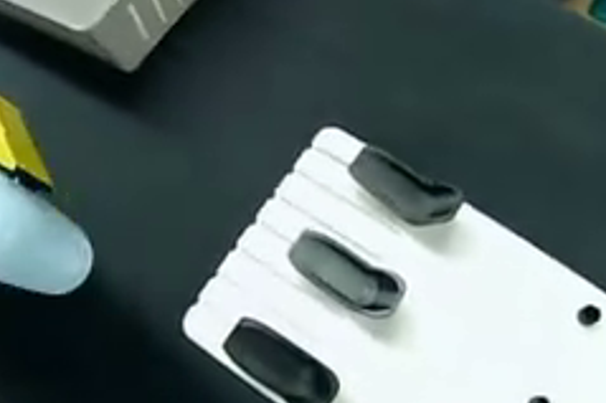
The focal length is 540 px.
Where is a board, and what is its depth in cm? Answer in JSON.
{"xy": [513, 383], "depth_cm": 28.2}
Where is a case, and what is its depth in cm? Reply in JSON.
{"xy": [1, 226], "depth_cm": 11.4}
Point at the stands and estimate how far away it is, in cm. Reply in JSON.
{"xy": [348, 269], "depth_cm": 28.3}
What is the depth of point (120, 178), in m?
0.357
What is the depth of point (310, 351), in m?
0.302
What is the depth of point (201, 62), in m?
0.376
